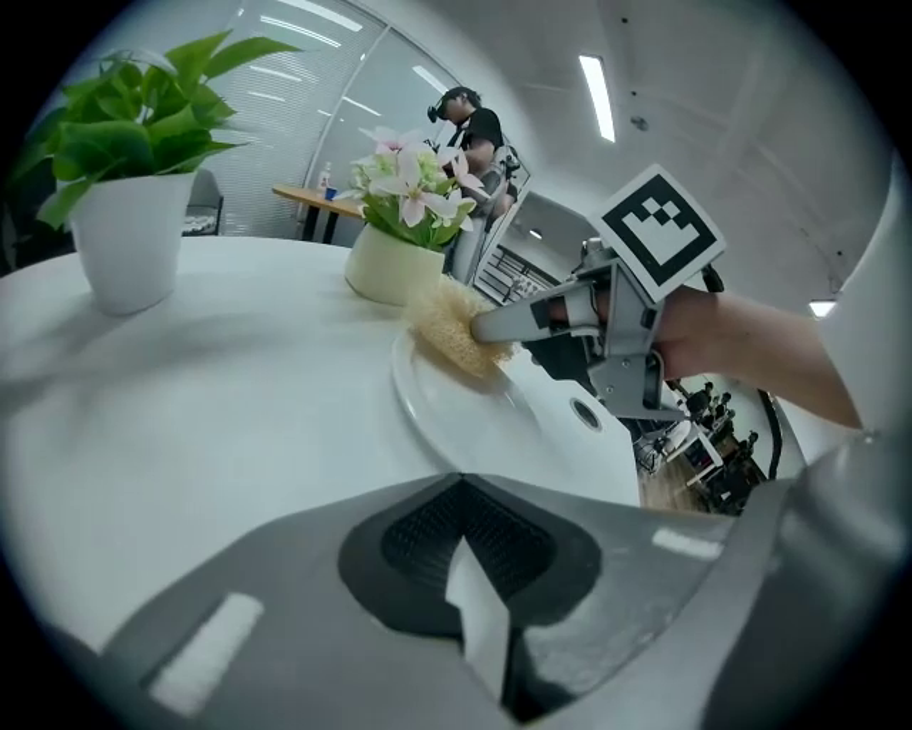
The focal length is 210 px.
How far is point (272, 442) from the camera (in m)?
0.083
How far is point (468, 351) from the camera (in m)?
0.187
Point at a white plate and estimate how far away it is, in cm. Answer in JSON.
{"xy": [482, 427], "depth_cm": 15.9}
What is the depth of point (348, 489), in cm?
8.7
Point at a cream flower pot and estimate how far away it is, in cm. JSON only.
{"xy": [388, 270], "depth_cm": 22.3}
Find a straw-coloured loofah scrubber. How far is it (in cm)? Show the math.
Position in the image: (442, 312)
Edges: (424, 293), (504, 361)
Size in the image = √((504 − 424)² + (361 − 293)²) = 105 px
Physical size ≈ 9.6 cm
Depth = focal length × physical size ÷ size in the image = 210 × 9.6 ÷ 105 = 19.2 cm
